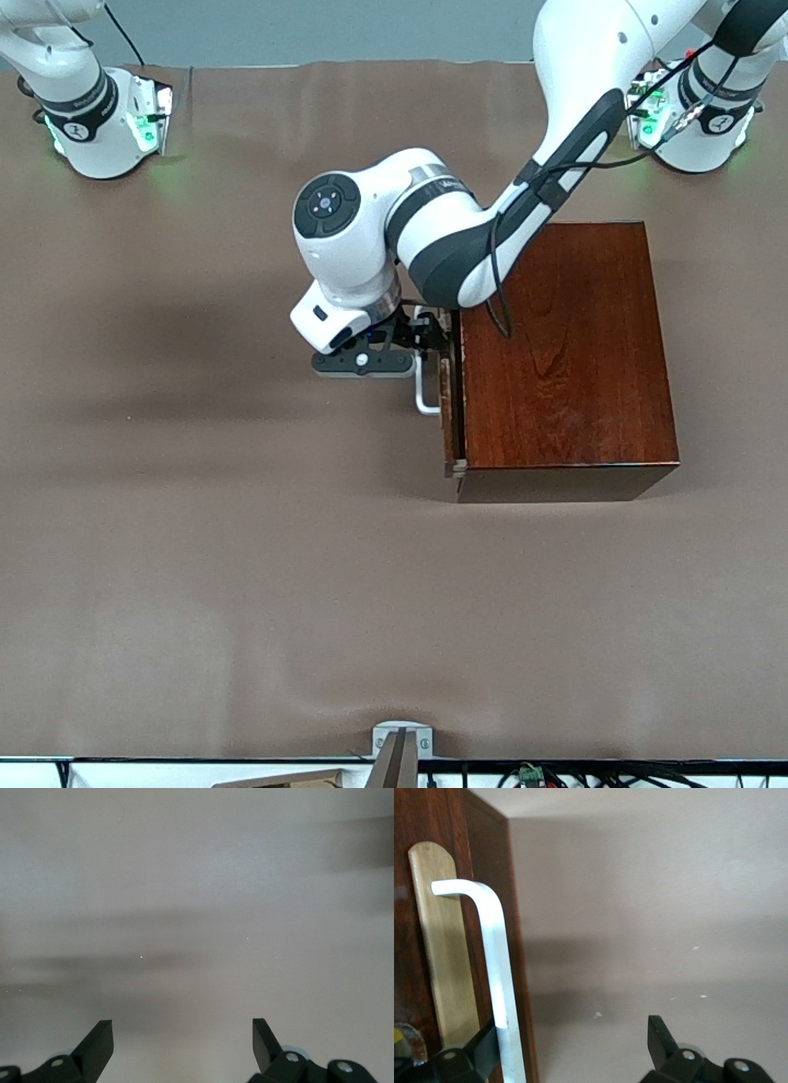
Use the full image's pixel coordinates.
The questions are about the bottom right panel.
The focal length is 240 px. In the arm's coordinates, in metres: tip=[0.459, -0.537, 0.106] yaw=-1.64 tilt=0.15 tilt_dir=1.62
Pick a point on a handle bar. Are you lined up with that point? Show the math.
Handle bar: pixel (499, 991)
Going straight down, the gripper lands at: (599, 980)
Error right in the image ≈ -0.034 m
Error up in the image ≈ 0.038 m, ignoring height (the point only appears below the landing spot because of the viewpoint)
Image right, in the arm's axes = (cos(yaw), sin(yaw)) = (cos(-1.64), sin(-1.64)) = (-0.069, -0.998)
Image up, in the arm's axes = (-sin(yaw), cos(yaw)) = (0.998, -0.069)
Move = error right * image right + error up * image up = -0.034 * (-0.069, -0.998) + 0.038 * (0.998, -0.069) = (0.040, 0.031) m
Goal = tip + move = (0.459, -0.537) + (0.040, 0.031) = (0.499, -0.506) m
Length of the move = sqrt(0.040^2 + 0.031^2) = 0.051 m
Lined up (within 0.02 m)? 0.051 >= 0.02, so no
